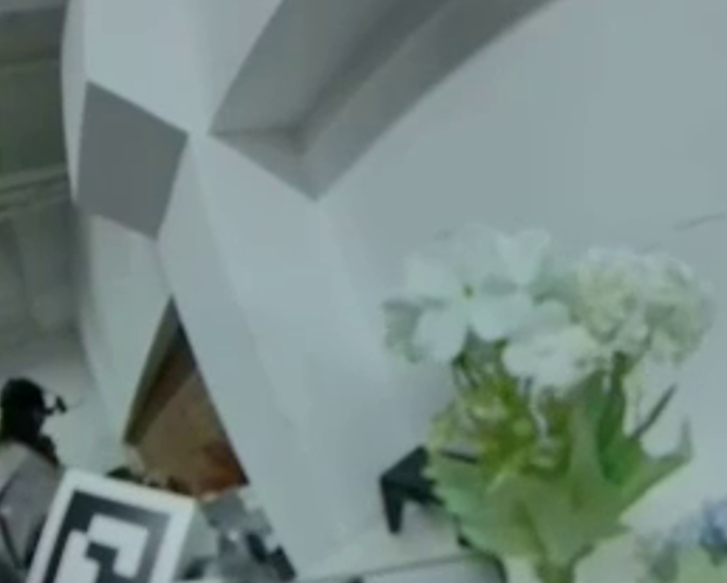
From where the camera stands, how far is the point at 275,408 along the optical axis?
2.296 feet

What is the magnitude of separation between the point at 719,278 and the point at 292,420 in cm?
61.5

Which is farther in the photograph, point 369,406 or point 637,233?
point 369,406

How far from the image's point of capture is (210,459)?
1187 millimetres

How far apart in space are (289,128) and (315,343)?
421mm

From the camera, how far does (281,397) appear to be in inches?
26.91

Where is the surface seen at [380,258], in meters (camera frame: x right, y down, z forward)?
(0.027, -0.053, 0.735)

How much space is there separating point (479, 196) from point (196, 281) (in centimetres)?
57.6

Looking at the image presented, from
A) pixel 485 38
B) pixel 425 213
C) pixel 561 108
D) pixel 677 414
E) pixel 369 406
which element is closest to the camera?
pixel 677 414

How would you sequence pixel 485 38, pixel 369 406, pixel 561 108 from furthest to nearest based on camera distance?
pixel 369 406, pixel 485 38, pixel 561 108

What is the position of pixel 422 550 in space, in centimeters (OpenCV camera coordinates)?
(6.0, 32.8, 48.1)

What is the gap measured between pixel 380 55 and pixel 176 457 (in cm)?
285.9

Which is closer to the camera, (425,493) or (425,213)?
(425,493)

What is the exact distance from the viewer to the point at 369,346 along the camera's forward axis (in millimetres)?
795

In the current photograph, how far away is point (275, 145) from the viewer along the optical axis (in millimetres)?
853

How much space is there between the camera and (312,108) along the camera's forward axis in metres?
0.829

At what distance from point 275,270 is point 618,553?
0.658 m

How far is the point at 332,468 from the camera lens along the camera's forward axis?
67.3cm

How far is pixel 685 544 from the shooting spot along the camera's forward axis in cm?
17.0

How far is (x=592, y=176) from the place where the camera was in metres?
0.433

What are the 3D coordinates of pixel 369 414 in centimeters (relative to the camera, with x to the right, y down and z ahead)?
(0.4, 21.1, 74.4)

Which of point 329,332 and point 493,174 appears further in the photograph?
point 329,332

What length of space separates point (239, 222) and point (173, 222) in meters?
0.252
